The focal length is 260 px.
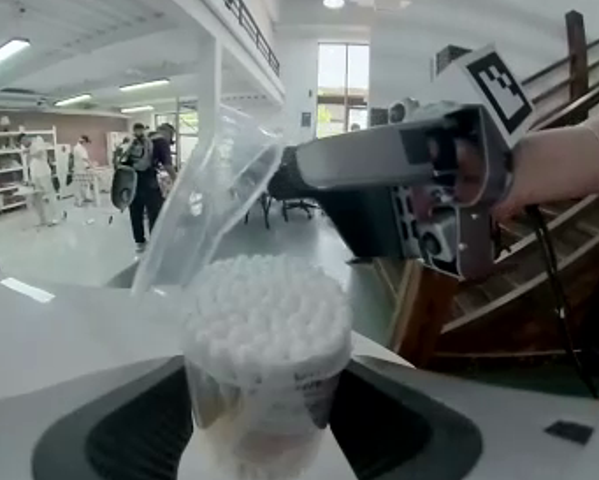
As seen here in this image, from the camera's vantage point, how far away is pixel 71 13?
1.704m

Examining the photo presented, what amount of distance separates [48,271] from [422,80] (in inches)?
153.24

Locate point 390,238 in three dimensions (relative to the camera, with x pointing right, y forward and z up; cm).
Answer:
(7.4, 21.4, 0.1)

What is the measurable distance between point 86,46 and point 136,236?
2895 mm

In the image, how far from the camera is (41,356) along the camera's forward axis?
0.547 ft

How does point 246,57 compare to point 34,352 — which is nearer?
point 34,352

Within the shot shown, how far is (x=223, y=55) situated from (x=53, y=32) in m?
2.416

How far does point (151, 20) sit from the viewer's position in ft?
7.797

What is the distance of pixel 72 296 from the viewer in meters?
0.265

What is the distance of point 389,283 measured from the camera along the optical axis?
5.599ft

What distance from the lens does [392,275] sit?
1.799 m

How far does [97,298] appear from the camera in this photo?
27.4cm

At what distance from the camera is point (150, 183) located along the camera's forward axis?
2453mm

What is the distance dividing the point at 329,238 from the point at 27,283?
285.4 centimetres

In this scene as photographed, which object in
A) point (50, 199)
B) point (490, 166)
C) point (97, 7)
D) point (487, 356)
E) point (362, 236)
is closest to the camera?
point (490, 166)

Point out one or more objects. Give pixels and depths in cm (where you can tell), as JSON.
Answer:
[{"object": "container", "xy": [267, 370], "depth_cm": 5.8}, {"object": "wooden stair rail", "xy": [578, 290]}]

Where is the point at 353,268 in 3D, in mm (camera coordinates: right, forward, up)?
(476, 2316, -245)

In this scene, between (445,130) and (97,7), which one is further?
(97,7)
